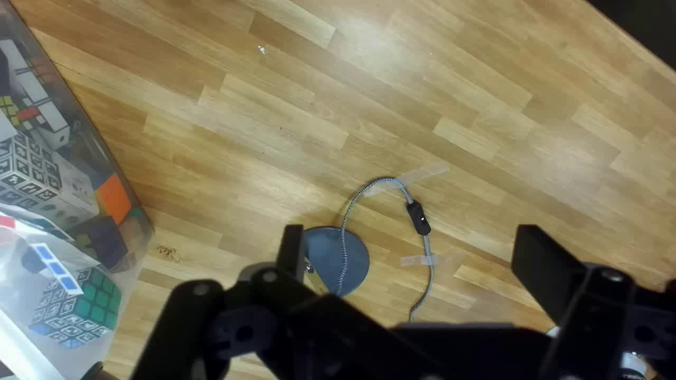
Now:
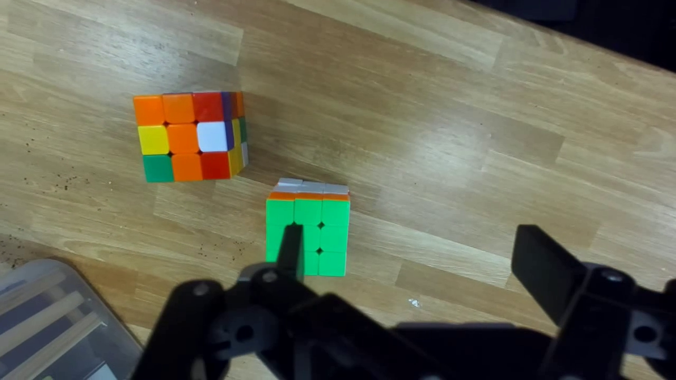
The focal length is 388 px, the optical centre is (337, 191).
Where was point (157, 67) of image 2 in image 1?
out of view
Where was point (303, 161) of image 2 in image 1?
out of view
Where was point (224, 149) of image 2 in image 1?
out of view
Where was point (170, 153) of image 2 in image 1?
out of view
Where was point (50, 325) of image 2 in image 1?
out of view
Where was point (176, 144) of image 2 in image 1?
out of view
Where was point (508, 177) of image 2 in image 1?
out of view
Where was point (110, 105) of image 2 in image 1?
out of view
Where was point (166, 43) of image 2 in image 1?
out of view
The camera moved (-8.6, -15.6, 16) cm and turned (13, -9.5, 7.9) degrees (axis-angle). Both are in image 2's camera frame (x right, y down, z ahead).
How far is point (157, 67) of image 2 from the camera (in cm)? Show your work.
In image 1: out of view, so can't triangulate
Estimated depth ≈ 29.1 cm
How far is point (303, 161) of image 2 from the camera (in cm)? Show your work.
In image 1: out of view, so can't triangulate
Estimated depth ≈ 31.1 cm
